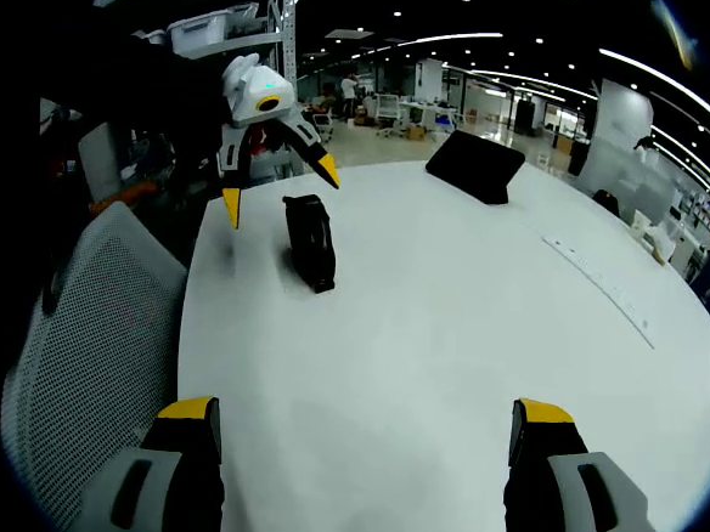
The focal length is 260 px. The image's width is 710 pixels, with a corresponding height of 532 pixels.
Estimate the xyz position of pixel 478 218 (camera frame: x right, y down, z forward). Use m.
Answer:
(0.216, -0.086, 0.411)

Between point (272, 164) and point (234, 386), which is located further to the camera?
point (272, 164)

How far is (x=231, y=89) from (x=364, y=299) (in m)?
0.29

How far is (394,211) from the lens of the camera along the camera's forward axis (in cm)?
43.2

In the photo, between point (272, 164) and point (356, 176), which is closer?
point (356, 176)

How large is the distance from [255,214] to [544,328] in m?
0.49

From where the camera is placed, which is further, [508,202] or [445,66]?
[445,66]

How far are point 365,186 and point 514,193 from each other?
0.35 m

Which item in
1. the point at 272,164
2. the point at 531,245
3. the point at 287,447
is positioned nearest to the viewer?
the point at 287,447

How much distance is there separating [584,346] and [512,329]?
0.10m

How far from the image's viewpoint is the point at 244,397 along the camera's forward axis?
0.19 meters

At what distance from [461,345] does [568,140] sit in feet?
19.30

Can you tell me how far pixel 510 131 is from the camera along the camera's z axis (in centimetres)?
425.0

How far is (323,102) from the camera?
4.51 meters

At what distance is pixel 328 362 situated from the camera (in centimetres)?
22.0

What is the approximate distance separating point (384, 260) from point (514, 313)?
6.85 inches

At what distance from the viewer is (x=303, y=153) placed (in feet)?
0.97

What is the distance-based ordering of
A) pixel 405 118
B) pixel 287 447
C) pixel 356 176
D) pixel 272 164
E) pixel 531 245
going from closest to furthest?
pixel 287 447 < pixel 531 245 < pixel 356 176 < pixel 272 164 < pixel 405 118

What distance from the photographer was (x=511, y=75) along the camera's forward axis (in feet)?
12.73

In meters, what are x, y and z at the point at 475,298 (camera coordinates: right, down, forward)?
(0.137, 0.036, 0.268)

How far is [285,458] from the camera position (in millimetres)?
151

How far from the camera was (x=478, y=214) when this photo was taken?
1.386 ft

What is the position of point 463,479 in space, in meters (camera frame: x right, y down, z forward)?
(0.078, 0.156, 0.127)
